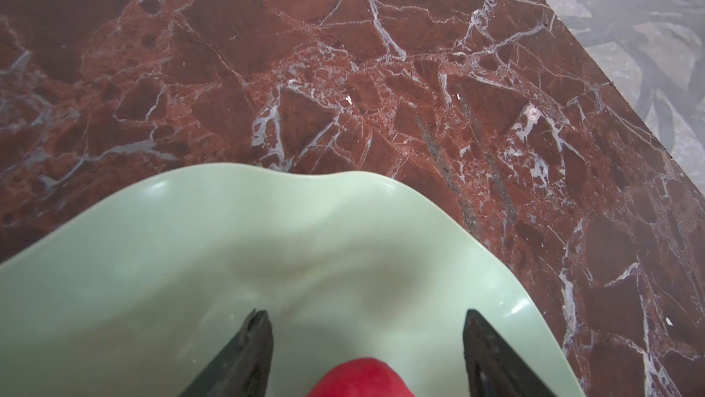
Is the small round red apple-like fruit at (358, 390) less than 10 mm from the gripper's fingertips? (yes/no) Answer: no
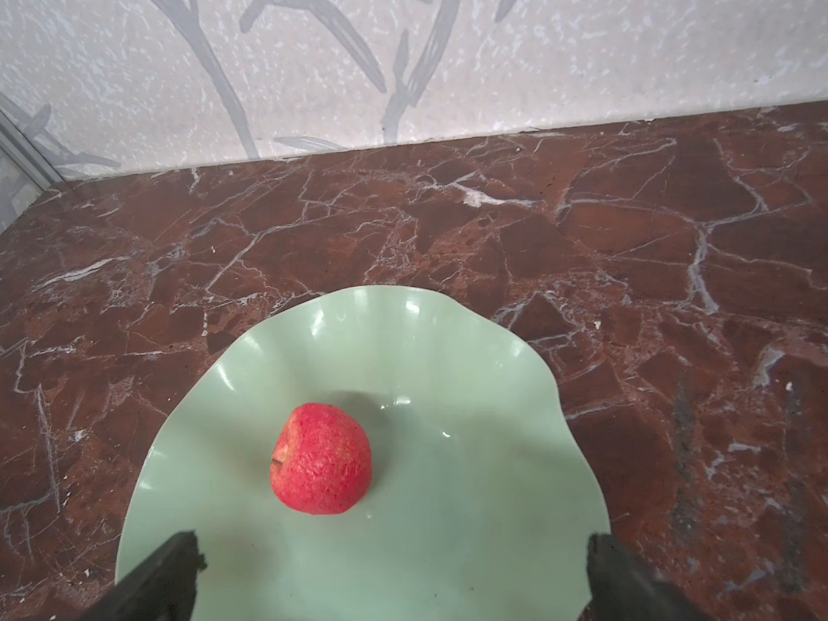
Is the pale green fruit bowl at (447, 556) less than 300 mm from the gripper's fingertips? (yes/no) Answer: yes
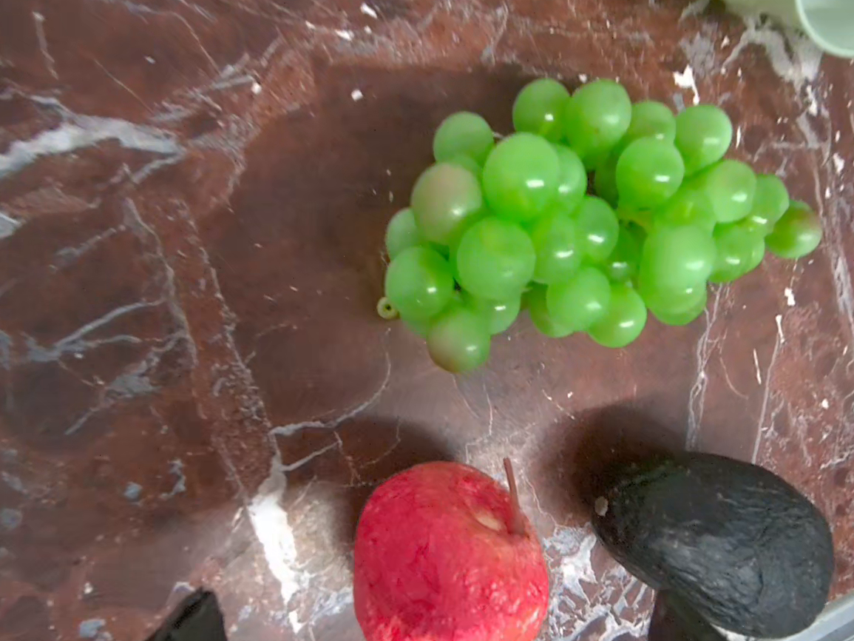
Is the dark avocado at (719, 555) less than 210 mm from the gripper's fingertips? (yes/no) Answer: yes
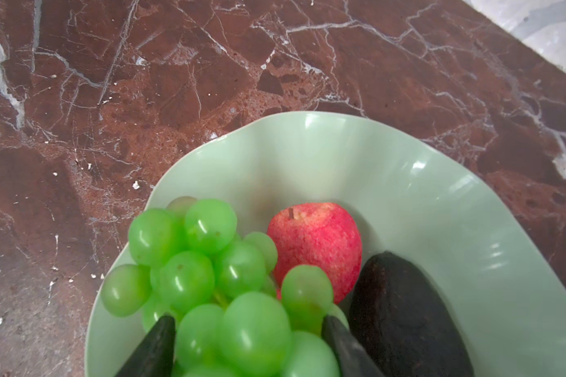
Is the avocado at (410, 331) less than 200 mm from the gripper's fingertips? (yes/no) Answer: yes
